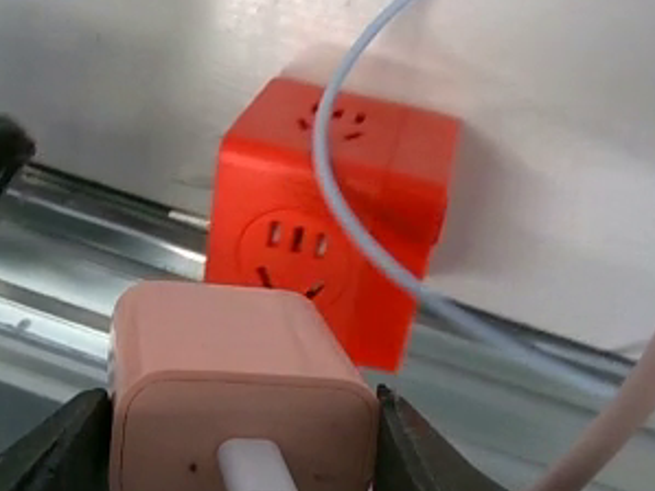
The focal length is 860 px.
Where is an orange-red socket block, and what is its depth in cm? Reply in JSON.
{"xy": [277, 237], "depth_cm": 22.7}
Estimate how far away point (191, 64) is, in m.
0.270
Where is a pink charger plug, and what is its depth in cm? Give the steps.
Position in the image: (217, 367)
Opposite edges: (115, 404), (377, 404)
Size in pixels = 377 - 115 = 262 px
Real size ≈ 4.1 cm
Distance from the camera = focal length × real size / size in pixels = 860 × 4.1 / 262 = 13.5 cm
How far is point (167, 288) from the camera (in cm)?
16.4
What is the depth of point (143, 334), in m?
0.143
